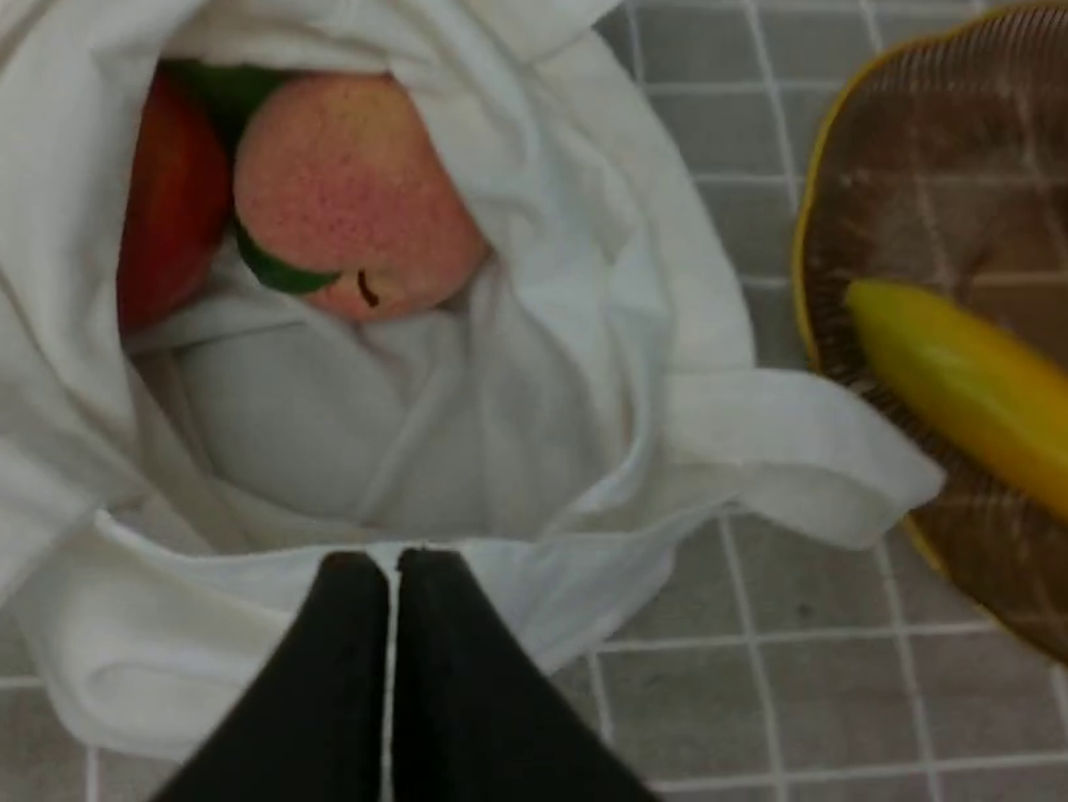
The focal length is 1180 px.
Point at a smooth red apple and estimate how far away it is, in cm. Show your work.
Pixel: (177, 221)
Opposite edges: (163, 317), (194, 101)
Size in the image = sqrt((194 - 163)**2 + (317 - 101)**2) = 218 px
Actual size ~ 5.8 cm
Distance from the camera = focal length * actual size / size in the image = 1180 * 5.8 / 218 = 31.4 cm
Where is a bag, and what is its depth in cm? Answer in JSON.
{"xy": [531, 427], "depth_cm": 33.7}
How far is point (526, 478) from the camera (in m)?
0.337
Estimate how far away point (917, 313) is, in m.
0.380
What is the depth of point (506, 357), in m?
0.348
